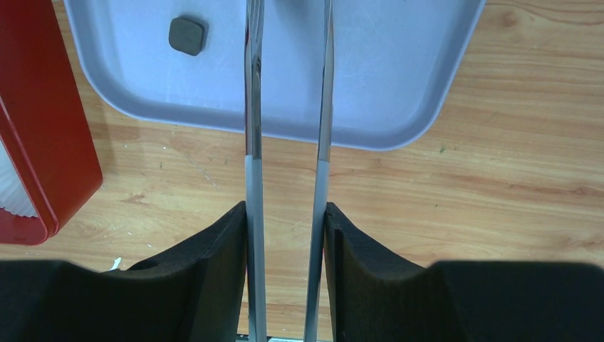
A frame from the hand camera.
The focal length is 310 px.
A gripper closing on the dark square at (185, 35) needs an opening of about 2.0 centimetres.
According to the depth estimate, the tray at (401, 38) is 18.0 centimetres from the camera.
